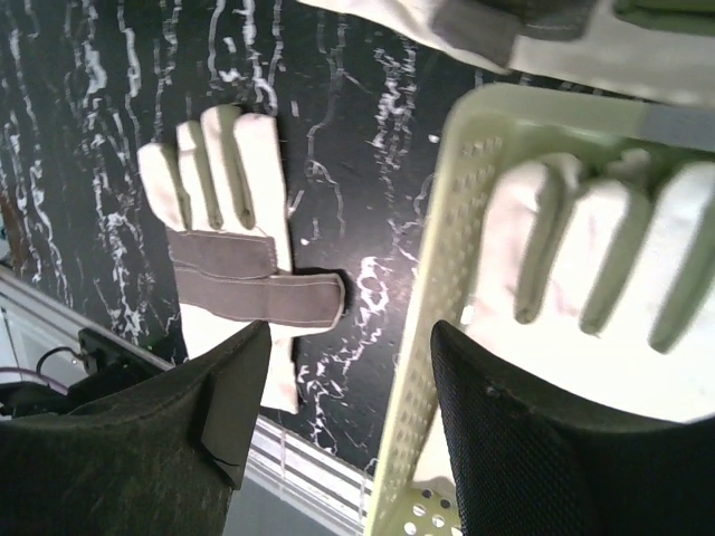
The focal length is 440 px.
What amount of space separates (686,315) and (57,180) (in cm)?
56.8

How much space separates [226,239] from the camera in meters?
0.359

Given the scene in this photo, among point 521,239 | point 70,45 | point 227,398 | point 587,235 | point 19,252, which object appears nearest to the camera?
point 227,398

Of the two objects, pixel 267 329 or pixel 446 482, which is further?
pixel 446 482

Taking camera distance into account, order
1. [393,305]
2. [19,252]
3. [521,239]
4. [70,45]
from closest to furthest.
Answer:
[521,239]
[393,305]
[70,45]
[19,252]

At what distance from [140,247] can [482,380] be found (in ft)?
1.408

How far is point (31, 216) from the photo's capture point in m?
0.528

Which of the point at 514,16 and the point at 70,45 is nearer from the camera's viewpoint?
the point at 514,16

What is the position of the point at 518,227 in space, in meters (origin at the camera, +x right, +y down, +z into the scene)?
(0.082, -0.023, 0.224)

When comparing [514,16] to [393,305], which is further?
[393,305]

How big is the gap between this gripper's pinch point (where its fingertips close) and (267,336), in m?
0.028

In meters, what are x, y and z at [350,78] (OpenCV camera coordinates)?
(-0.005, -0.122, 0.275)

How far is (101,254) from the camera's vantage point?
0.480 m

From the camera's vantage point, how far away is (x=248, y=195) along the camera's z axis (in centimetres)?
33.4

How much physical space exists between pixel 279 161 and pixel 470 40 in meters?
0.175

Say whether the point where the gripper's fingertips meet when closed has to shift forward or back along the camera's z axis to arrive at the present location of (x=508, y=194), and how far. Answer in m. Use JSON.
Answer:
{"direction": "forward", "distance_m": 0.069}

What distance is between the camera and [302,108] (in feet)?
0.978

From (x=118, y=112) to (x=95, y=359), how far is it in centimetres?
31.4

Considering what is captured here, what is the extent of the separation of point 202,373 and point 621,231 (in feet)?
0.634

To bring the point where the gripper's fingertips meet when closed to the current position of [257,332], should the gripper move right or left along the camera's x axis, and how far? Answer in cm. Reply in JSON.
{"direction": "left", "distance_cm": 2.8}

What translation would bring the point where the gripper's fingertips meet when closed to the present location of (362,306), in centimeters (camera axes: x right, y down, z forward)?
(0.6, 0.6, 17.8)

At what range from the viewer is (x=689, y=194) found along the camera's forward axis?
0.610 ft

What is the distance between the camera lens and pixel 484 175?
23.5 cm

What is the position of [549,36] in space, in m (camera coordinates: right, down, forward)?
(0.092, -0.114, 0.209)

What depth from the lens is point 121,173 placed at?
0.416 metres

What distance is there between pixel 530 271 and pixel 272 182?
191 millimetres

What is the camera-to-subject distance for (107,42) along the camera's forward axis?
36.9 cm
